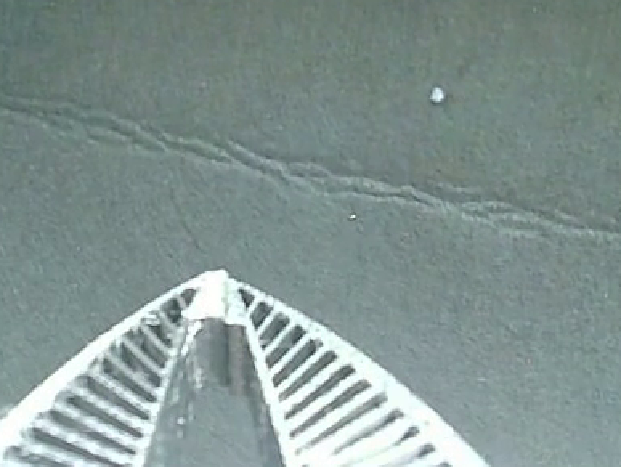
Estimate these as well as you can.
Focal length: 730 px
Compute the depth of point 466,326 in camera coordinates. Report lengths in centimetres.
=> 35.7
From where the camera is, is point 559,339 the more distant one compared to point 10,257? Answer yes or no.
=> no
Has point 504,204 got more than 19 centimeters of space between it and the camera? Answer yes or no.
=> yes
